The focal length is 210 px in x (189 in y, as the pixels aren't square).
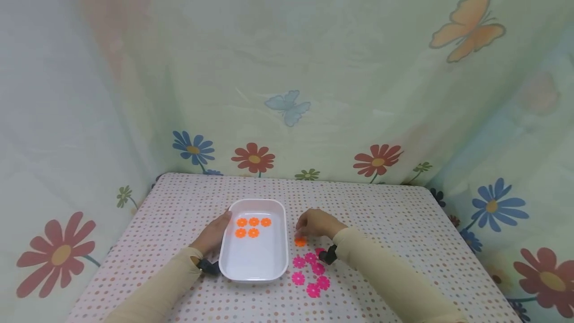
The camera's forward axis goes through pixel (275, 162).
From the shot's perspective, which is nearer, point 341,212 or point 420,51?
point 420,51

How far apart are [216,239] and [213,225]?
0.165 ft

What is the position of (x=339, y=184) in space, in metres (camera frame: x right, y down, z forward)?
(0.240, 0.093, 0.798)

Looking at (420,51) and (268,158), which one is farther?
(268,158)

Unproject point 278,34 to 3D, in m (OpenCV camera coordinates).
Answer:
(0.005, -0.311, 0.467)

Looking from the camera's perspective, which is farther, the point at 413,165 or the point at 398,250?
the point at 413,165

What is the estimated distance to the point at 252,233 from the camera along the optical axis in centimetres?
62.8

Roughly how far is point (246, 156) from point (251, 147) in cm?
4.9

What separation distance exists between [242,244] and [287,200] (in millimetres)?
221

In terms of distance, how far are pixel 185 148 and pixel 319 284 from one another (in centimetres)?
60.3

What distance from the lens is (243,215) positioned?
66.8 cm

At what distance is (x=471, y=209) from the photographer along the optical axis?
0.69m

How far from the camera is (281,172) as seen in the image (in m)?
0.80

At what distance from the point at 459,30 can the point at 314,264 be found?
69.5 cm

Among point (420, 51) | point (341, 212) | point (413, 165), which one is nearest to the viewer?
point (420, 51)

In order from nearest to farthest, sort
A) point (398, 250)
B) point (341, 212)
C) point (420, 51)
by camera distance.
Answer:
point (420, 51) → point (398, 250) → point (341, 212)

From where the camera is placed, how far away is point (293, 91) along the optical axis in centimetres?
55.5

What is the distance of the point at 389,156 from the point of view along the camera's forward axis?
712 mm

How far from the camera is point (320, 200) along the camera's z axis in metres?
0.74

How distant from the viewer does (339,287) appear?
1.706 ft

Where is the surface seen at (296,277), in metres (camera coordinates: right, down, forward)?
(0.052, 0.322, 0.536)

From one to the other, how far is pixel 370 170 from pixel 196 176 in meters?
0.64

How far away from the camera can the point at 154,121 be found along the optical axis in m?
0.66
